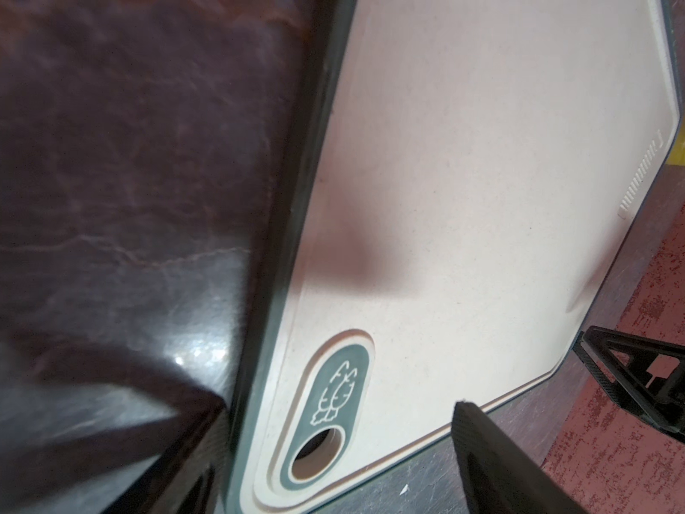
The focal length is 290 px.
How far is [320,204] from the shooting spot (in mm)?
84

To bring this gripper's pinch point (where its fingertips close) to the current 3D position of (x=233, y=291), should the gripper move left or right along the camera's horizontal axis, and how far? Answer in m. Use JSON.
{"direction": "left", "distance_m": 0.032}

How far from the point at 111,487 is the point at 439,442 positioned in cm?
18.4

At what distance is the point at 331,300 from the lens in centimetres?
9.9

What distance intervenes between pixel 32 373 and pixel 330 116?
8.9cm

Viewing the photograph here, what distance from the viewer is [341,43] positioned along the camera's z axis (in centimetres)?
7.2

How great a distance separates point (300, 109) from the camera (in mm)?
76

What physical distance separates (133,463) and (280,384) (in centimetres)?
4.5

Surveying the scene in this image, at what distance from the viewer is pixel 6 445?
0.214ft

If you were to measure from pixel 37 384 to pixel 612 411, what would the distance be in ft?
2.870

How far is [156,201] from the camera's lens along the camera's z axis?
66mm

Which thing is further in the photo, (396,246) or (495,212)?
(495,212)

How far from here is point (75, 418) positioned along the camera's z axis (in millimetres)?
72

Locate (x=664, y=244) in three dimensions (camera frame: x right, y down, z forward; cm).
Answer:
(63.7, -2.3, 57.0)

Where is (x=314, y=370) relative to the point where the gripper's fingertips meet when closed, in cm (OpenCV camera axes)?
(-1.0, -1.1, 1.0)

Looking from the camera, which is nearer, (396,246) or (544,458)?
(396,246)

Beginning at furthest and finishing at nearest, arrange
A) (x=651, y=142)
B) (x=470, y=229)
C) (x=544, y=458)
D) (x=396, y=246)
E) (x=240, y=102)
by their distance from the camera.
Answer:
(x=544, y=458)
(x=651, y=142)
(x=470, y=229)
(x=396, y=246)
(x=240, y=102)

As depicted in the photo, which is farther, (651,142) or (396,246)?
(651,142)

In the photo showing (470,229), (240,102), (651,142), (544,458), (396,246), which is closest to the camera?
(240,102)

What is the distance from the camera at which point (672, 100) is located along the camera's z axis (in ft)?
0.800

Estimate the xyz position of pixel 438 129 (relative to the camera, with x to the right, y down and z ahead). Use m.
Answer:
(0.032, -0.040, 0.096)

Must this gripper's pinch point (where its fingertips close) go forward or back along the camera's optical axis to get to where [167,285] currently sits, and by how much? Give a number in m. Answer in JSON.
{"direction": "back", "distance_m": 0.023}

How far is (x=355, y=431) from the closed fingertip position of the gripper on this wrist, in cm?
4.7

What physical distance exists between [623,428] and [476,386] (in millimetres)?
664

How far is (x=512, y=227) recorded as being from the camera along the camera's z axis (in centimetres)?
14.8

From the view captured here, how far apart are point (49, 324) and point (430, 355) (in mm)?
141

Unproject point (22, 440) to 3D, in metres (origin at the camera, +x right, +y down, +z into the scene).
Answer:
(-0.074, 0.040, 0.067)
